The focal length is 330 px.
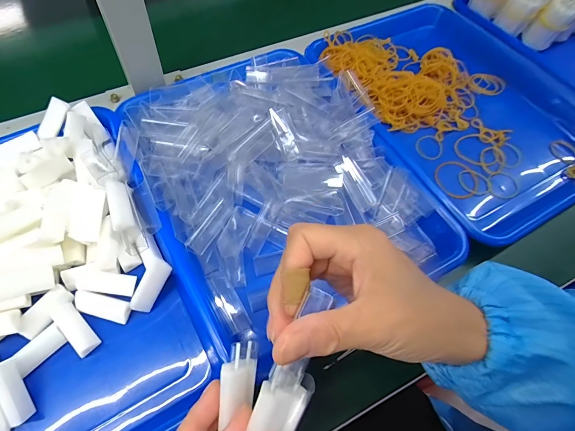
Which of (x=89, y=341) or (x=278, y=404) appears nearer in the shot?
(x=278, y=404)

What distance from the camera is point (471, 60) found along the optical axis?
482 millimetres

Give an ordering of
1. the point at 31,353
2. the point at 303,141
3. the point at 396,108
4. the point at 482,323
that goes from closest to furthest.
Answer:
the point at 482,323 → the point at 31,353 → the point at 303,141 → the point at 396,108

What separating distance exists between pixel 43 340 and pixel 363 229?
0.27m

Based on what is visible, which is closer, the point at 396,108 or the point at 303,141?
the point at 303,141

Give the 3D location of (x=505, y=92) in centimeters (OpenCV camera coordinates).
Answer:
(28.4, -16.2, 46.3)

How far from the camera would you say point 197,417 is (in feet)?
0.63

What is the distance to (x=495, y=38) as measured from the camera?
463 millimetres

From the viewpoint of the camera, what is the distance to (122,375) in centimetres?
25.5

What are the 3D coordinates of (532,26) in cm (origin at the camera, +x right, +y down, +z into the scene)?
(33.4, -26.1, 48.8)

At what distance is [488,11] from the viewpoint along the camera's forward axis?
1.587ft

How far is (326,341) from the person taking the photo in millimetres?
167

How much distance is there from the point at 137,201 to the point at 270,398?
215 millimetres

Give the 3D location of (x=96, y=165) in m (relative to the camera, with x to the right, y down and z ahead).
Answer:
(-0.191, -0.050, 0.310)

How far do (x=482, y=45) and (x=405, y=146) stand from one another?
0.728ft

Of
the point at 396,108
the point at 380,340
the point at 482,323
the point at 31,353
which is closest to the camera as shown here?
the point at 380,340

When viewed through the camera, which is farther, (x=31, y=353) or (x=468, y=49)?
(x=468, y=49)

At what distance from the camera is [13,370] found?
23.0cm

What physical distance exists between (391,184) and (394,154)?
0.05 metres

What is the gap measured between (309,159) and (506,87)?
1.027ft

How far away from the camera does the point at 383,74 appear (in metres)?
0.42

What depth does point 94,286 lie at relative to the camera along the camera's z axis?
26.8 cm

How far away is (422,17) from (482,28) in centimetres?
8.2
